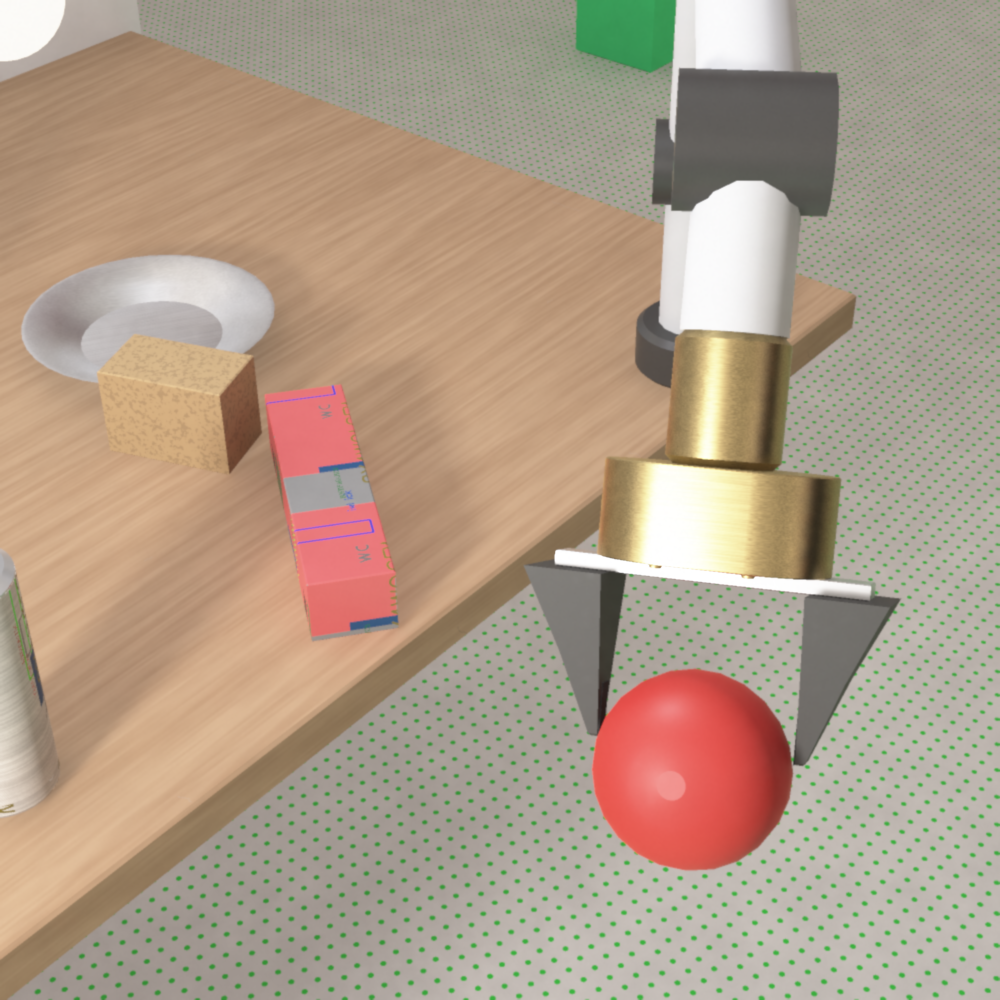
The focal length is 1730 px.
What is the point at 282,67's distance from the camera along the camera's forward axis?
3.165 m

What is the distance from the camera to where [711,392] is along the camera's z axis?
24.33 inches

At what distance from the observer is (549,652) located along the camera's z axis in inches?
74.43

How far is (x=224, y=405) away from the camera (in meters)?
1.019

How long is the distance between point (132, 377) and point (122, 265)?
21.4cm

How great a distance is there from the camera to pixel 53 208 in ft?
4.342

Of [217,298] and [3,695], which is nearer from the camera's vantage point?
[3,695]

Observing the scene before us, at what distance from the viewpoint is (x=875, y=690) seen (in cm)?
183.9

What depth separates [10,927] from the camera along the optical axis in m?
0.773

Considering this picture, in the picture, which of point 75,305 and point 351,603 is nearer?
point 351,603

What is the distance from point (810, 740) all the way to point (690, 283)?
17.1 centimetres

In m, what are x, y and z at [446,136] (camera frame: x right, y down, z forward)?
(-0.091, -0.616, 2.928)

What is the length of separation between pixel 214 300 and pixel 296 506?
0.293 meters

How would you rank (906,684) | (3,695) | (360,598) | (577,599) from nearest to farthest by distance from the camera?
(577,599) → (3,695) → (360,598) → (906,684)

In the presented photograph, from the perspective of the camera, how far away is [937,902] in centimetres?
161.1

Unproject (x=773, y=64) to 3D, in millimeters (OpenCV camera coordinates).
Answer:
(100, -159, 633)

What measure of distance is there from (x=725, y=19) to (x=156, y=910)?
1181 mm

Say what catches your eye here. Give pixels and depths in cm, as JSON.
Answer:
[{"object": "plate", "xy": [145, 306], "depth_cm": 119.8}]
